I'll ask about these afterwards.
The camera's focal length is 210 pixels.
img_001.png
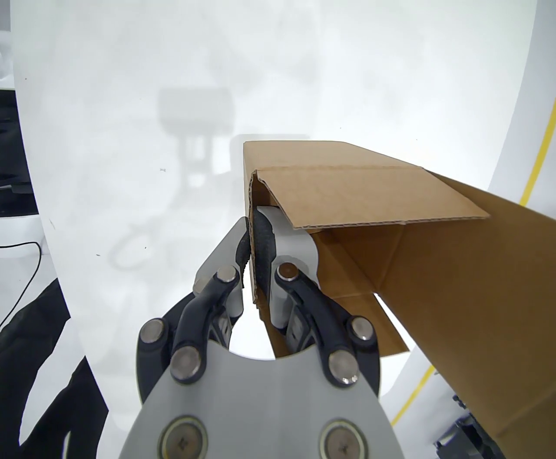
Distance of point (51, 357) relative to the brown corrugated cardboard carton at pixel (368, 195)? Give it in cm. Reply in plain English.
I'd say 181.5 cm.

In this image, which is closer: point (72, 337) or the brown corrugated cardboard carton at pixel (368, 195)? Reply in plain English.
It looks like the brown corrugated cardboard carton at pixel (368, 195) is nearer.

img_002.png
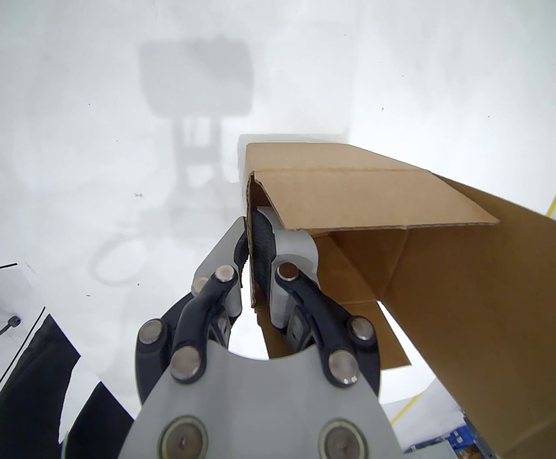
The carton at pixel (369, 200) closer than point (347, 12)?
yes

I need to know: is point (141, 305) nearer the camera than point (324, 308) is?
no

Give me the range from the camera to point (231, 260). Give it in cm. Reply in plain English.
The camera is 9.5 cm from point (231, 260).

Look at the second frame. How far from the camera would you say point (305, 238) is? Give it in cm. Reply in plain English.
9.3 cm from the camera.

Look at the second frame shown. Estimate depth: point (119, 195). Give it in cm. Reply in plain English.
Maybe 16.0 cm.

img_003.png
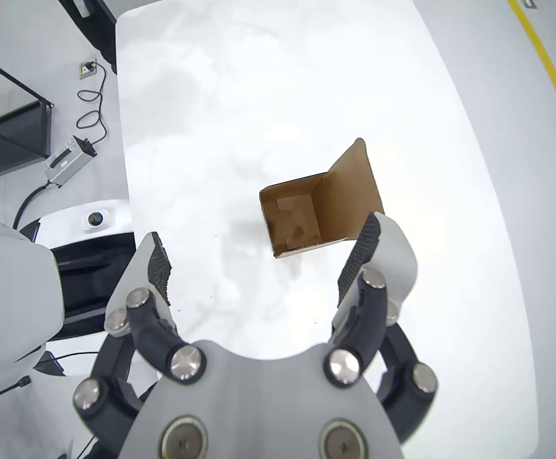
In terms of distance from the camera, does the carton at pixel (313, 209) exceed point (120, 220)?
no

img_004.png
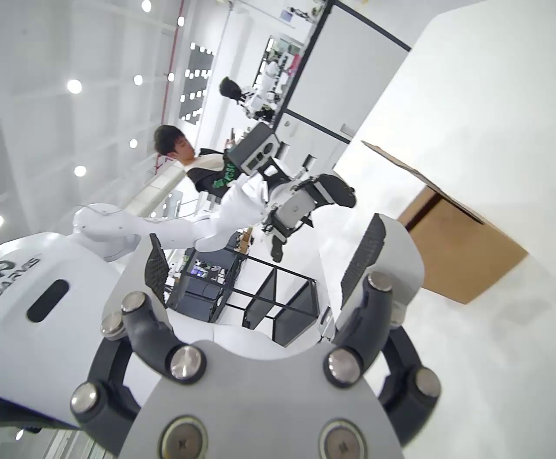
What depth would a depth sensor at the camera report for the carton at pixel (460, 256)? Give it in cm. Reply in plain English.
Somewhere near 17.5 cm.

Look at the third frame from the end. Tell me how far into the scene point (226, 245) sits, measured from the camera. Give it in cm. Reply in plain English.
Estimated at 10.5 cm.

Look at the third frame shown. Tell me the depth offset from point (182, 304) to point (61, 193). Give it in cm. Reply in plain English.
By about 87.6 cm.

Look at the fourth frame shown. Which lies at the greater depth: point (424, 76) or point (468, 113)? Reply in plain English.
The farther one is point (424, 76).

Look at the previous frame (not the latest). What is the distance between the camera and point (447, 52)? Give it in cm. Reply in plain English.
Close to 40.4 cm.

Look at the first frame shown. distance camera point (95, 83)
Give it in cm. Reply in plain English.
About 17.9 cm.

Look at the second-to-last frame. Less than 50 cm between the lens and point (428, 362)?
yes

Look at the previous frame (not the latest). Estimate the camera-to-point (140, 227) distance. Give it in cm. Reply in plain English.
About 33.8 cm from the camera.

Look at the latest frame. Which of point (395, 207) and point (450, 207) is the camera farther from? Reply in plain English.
Point (395, 207) is further away.

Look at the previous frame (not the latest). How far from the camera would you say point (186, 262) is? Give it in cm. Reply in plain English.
Depth: 32.8 cm.

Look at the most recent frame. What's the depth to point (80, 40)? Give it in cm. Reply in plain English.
Its depth is about 331.8 cm.

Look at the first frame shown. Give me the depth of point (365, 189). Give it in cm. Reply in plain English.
7.3 cm or so.

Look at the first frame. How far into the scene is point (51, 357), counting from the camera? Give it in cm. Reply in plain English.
110.6 cm or so.

